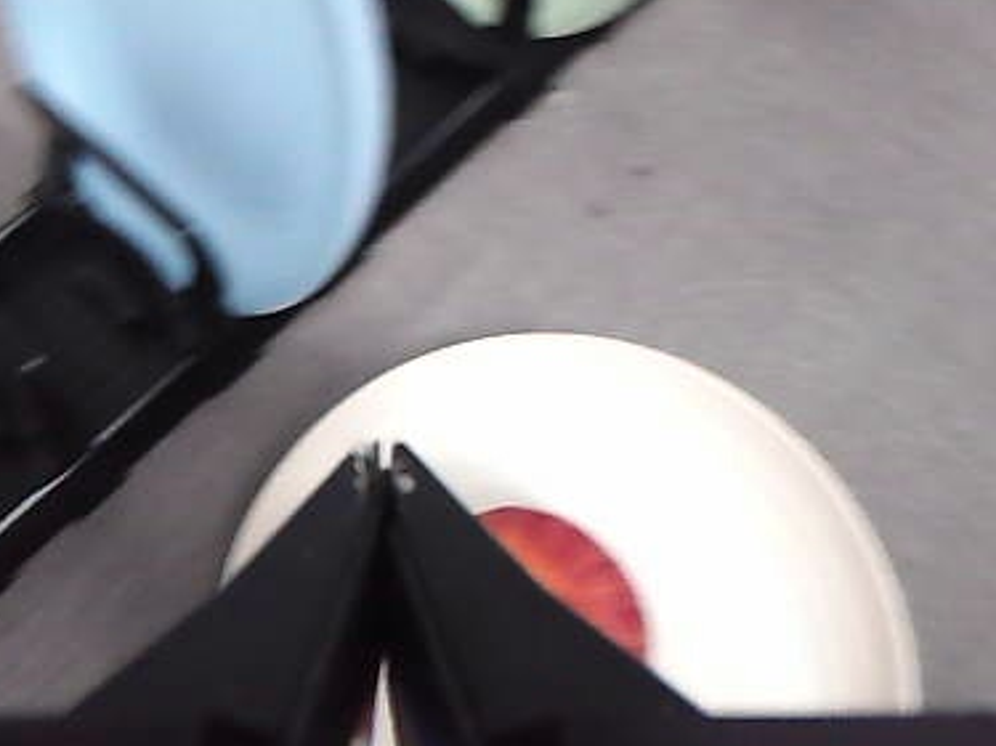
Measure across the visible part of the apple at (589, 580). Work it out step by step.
Actual span ≈ 5.1 cm
Endpoints: (504, 507), (649, 631)
Apparent span = sqrt((649 - 504)^2 + (631 - 507)^2) = 191 px
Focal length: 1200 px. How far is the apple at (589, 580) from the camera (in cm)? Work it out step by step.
Distance from the camera = focal length * actual span / apparent span = 1200 * 5.1 / 191 = 32.0 cm
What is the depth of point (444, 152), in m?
0.472
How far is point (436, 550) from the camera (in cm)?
10.3
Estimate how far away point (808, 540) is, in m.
0.364
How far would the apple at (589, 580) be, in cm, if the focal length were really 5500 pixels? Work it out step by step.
Distance from the camera = focal length * actual span / apparent span = 5500 * 5.1 / 191 = 146.9 cm
